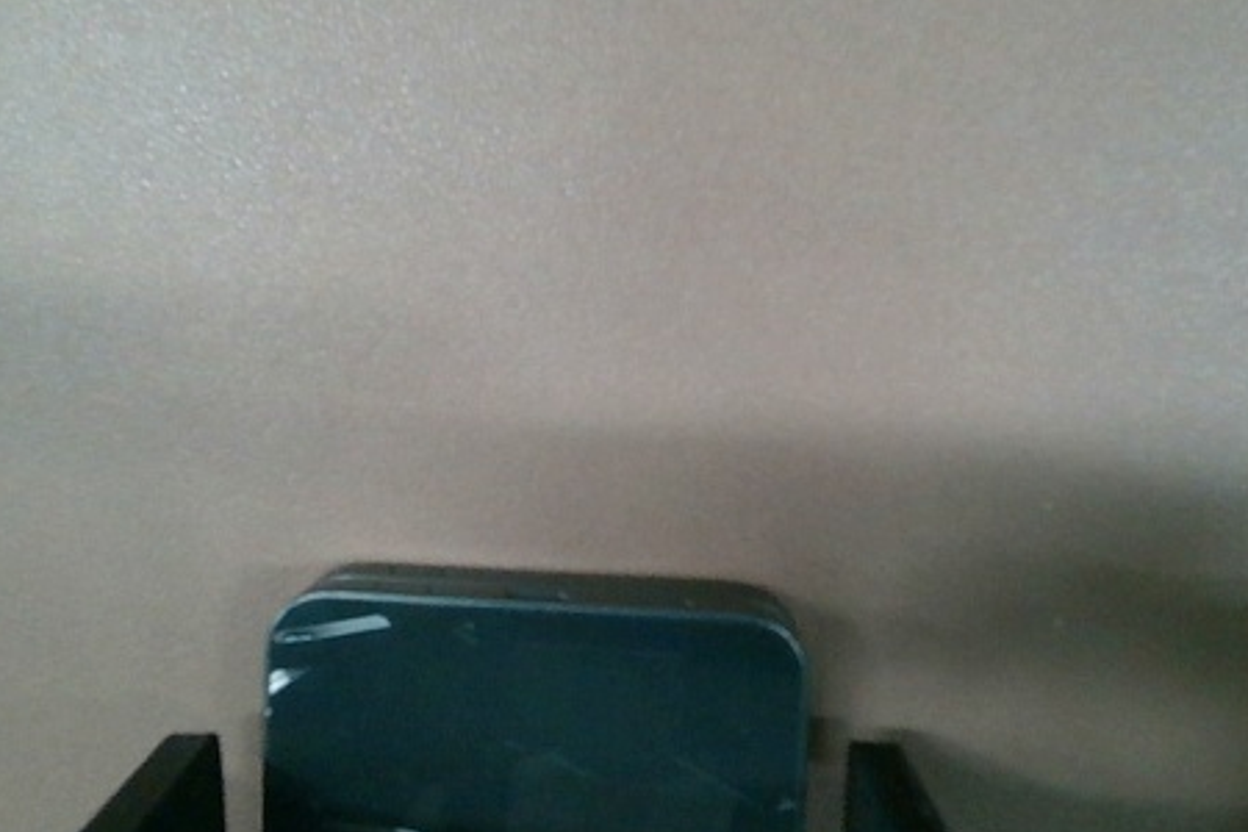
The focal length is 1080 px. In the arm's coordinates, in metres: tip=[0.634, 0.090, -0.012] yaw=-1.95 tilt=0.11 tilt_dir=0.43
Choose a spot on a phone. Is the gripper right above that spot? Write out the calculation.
Phone: at (531, 802)
Spot straight below the gripper: (543, 769)
Offset right in the image ~ 0.002 m
Offset up in the image ~ 0.006 m, ignoring height (the point only appears below the landing spot because of the viewpoint)
Image right, in the arm's axes = (cos(yaw), sin(yaw)) = (cos(-1.95), sin(-1.95)) = (-0.370, -0.929)
Image up, in the arm's axes = (-sin(yaw), cos(yaw)) = (0.929, -0.370)
Move = offset right * image right + offset up * image up = 0.002 * (-0.370, -0.929) + 0.006 * (0.929, -0.370) = (0.005, -0.004) m
Goal = tip + move = (0.634, 0.090) + (0.005, -0.004) = (0.639, 0.086) m
Length of the move = sqrt(0.005**2 + (-0.004)**2) = 0.006 m
Lined up (within 0.02 m)? 0.006 < 0.02, so yes
